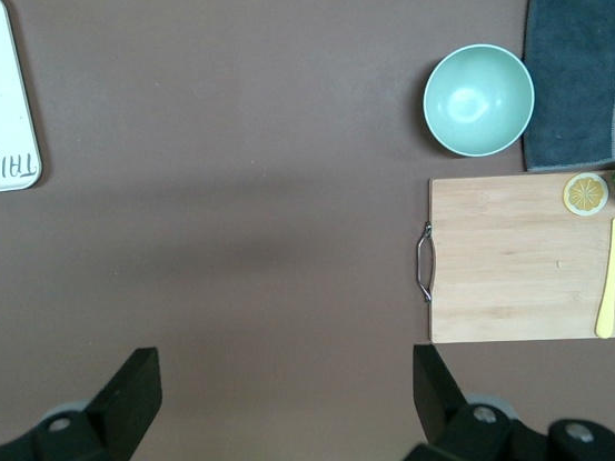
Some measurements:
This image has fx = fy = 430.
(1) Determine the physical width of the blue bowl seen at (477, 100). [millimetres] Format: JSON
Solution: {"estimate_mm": 129}
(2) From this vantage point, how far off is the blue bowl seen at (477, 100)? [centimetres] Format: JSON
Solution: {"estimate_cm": 55.7}
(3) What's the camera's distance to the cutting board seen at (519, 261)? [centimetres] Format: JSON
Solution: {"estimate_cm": 58.7}
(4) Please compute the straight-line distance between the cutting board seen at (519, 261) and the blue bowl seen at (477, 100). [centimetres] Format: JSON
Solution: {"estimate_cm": 22.7}
